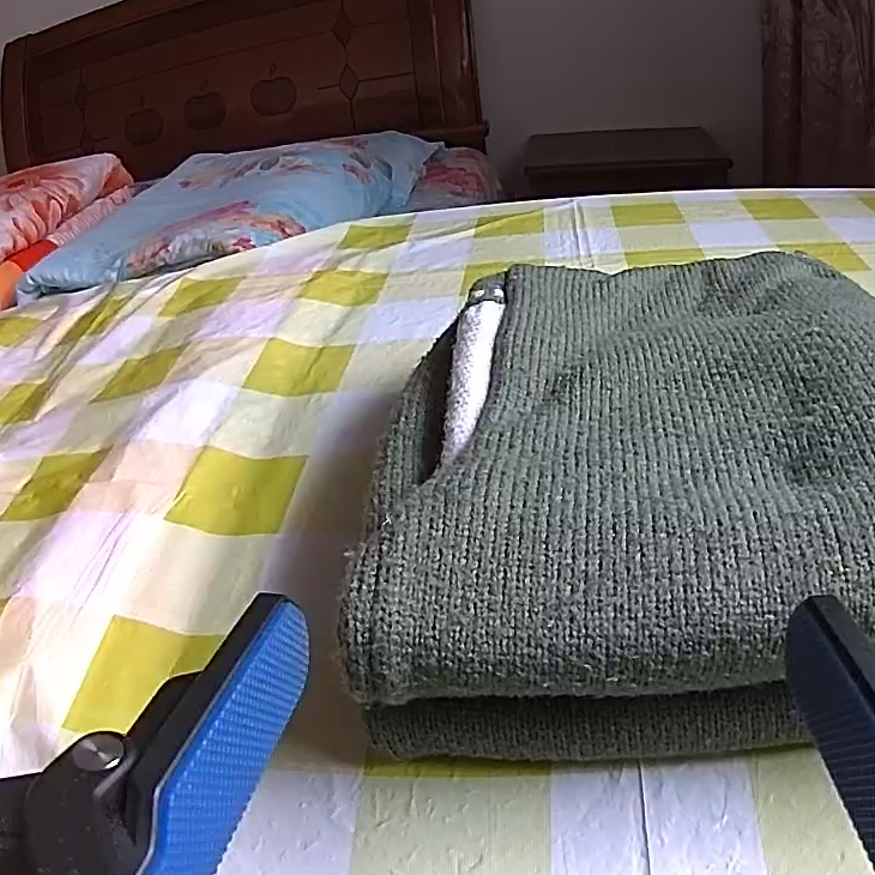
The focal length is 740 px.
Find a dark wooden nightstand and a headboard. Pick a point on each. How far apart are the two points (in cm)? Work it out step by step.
Dark wooden nightstand: at (609, 157), depth: about 163.8 cm
Headboard: at (336, 38), depth: about 163.6 cm
Difference in the image plane: about 75.4 cm
Depth difference = 163.8 - 163.6 = 0.2 cm
Straight-line distance = sqrt(difference in the image plane^2 + depth difference^2) = sqrt(75.4^2 + 0.2^2) = 75.4 cm
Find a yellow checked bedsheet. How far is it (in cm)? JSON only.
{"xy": [64, 504], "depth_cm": 29.2}
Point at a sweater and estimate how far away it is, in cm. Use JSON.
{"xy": [695, 450], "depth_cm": 21.5}
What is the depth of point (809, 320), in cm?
27.1
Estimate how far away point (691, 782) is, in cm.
18.4
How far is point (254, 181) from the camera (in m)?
1.13
